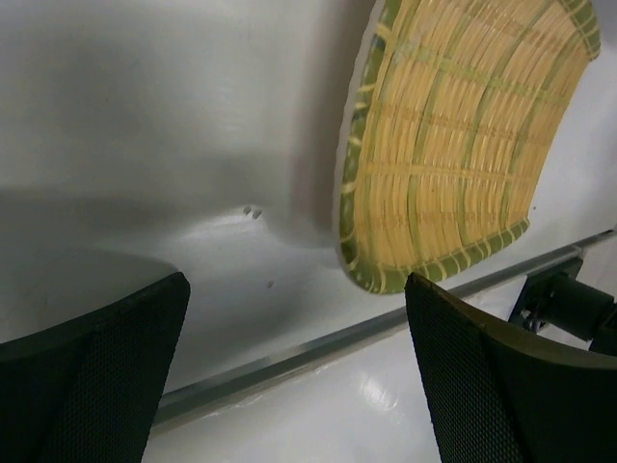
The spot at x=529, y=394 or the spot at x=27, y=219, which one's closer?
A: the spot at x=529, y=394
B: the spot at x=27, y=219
A
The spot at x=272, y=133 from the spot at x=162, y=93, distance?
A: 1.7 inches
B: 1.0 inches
A
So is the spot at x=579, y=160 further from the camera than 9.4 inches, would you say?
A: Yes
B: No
A
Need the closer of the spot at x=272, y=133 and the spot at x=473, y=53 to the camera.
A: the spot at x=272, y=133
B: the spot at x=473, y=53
A
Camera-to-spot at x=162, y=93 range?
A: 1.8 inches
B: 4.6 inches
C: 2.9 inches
B
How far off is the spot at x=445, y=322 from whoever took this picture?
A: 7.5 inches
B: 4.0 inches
B
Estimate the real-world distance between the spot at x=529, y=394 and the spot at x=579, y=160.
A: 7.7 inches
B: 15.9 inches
B
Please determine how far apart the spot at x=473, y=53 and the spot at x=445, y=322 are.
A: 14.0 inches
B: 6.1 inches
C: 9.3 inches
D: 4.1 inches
B
